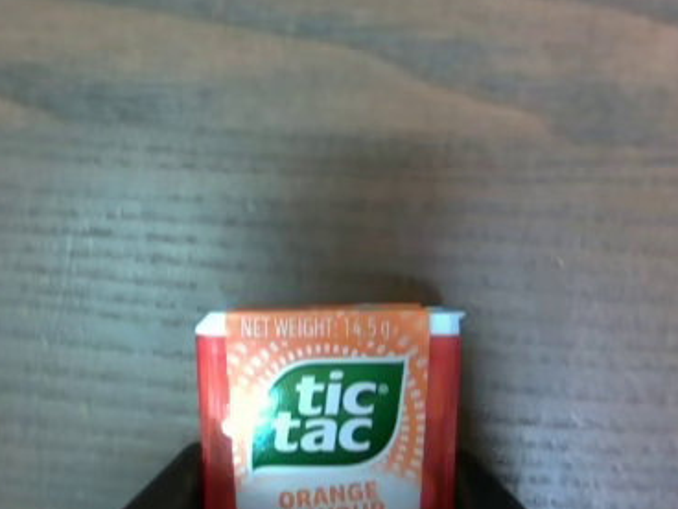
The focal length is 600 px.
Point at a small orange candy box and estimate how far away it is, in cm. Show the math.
Location: (327, 380)
Edges: (203, 450), (454, 450)
Size in pixels = 454 - 203 = 251 px
Physical size: about 3.4 cm
Depth = focal length * physical size / size in pixels = 600 * 3.4 / 251 = 8.1 cm
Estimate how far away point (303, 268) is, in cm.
9.9
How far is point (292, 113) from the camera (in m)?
0.099
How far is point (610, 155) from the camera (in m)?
0.099
